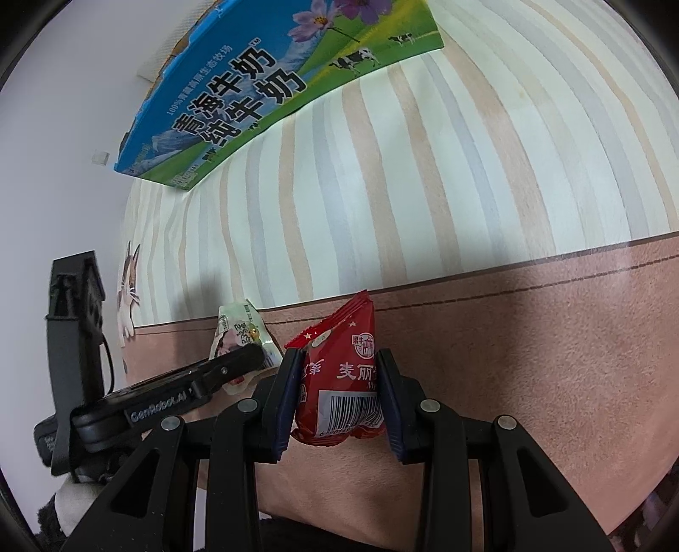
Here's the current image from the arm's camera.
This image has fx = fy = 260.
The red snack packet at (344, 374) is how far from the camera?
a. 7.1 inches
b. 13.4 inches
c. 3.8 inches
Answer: c.
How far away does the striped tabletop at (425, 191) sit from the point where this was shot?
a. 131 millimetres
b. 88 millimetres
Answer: a.
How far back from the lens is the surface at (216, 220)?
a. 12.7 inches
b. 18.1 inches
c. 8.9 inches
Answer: c.
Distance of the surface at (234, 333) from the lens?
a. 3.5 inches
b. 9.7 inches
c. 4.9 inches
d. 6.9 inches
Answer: d.
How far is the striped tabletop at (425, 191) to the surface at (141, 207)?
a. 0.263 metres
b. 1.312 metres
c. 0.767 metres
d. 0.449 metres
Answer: d.
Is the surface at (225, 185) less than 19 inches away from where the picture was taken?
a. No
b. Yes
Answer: b.
